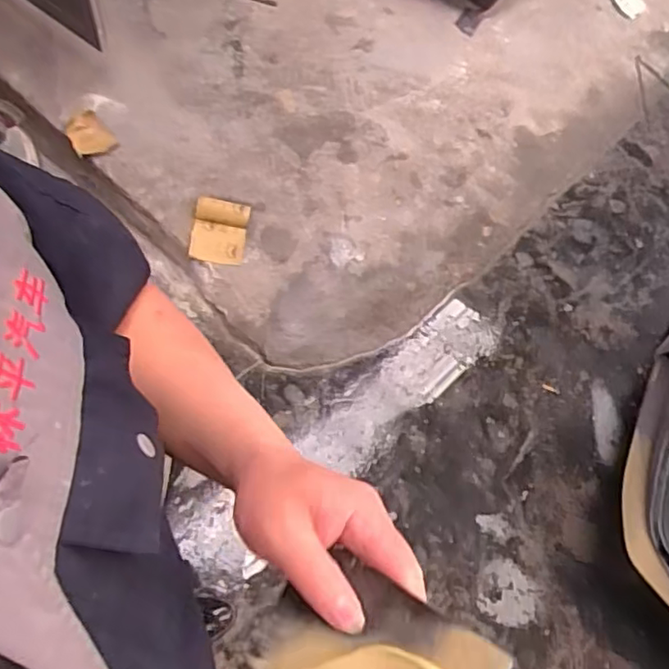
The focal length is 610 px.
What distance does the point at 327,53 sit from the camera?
1912 millimetres

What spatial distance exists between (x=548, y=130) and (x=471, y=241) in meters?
0.580

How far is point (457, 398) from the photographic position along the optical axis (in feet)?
5.303

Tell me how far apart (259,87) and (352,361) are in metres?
0.853

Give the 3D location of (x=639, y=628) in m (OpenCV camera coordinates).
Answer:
(0.680, 0.657, 1.360)

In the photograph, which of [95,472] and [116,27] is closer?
[95,472]

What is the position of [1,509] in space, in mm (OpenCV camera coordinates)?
(-124, 65, 226)

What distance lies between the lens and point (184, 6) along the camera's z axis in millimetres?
1776

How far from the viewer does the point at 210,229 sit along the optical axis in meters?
1.638

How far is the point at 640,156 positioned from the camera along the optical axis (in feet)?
7.104

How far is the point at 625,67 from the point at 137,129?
6.012 feet

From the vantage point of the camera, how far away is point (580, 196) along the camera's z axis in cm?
201.7

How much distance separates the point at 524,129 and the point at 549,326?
0.707 m

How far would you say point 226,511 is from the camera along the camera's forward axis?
139.2 cm

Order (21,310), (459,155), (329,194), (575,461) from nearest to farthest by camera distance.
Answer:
(21,310) < (575,461) < (329,194) < (459,155)

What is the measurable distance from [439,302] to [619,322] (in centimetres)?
55.5

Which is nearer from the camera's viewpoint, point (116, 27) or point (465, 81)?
point (116, 27)

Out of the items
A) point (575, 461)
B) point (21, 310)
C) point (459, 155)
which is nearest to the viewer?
point (21, 310)

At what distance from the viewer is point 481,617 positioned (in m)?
1.369

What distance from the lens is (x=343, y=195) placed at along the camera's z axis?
5.781 feet

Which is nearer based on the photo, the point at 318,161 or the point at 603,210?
the point at 318,161

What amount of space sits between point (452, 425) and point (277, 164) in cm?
86.9

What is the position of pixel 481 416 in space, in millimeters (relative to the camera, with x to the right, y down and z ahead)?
(387, 217, 1603)
